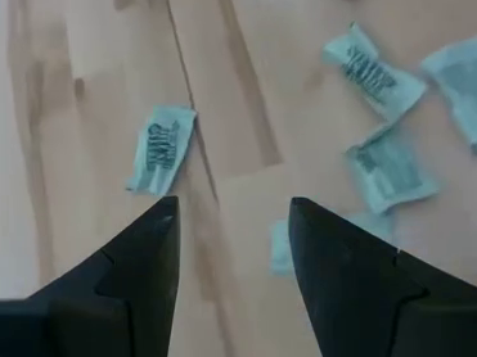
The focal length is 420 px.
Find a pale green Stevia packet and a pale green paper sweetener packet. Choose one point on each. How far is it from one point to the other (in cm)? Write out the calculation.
Pale green Stevia packet: at (392, 89), depth ≈ 22.7 cm
Pale green paper sweetener packet: at (392, 181), depth ≈ 21.5 cm
Gap in the image plane ≈ 5.0 cm
Depth gap = 22.7 − 21.5 = 1.2 cm
Distance = √(gap in the image plane² + depth gap²) = √(5.0² + 1.2²) = 5.1 cm
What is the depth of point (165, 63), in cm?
28.9
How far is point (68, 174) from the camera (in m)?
0.291
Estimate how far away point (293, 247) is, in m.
0.102
